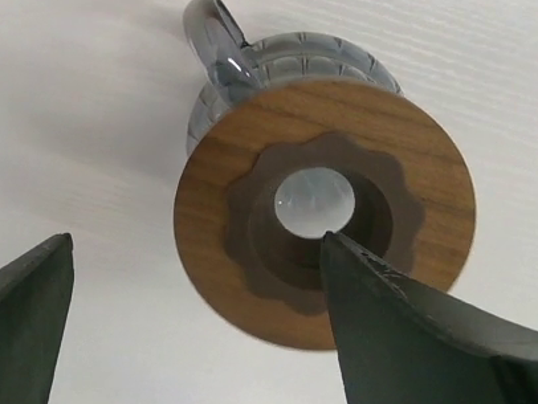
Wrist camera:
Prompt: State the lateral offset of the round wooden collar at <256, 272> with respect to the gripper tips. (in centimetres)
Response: 2.1 cm right or so.

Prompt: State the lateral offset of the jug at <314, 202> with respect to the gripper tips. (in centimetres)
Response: 4.5 cm right or so.

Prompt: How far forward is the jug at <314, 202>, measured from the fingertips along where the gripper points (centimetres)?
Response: It's 3.8 cm.

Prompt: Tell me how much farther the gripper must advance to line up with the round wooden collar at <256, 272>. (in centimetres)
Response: Around 0.9 cm forward.

